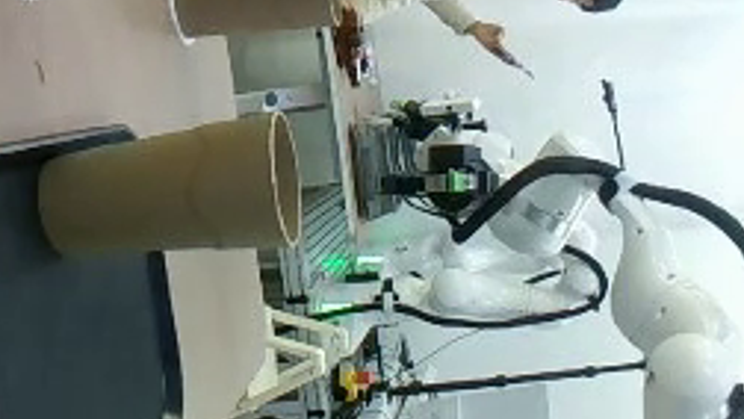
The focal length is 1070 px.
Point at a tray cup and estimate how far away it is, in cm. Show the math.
Location: (169, 184)
Edges: (39, 189), (298, 180)
Size in pixels = sqrt((298 - 39)**2 + (189 - 180)**2) = 259 px
Real size ~ 16.7 cm
Distance = focal length * real size / size in pixels = 1070 * 16.7 / 259 = 69.0 cm
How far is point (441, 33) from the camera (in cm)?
329.0
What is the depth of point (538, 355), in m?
3.100
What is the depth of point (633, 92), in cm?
331.2
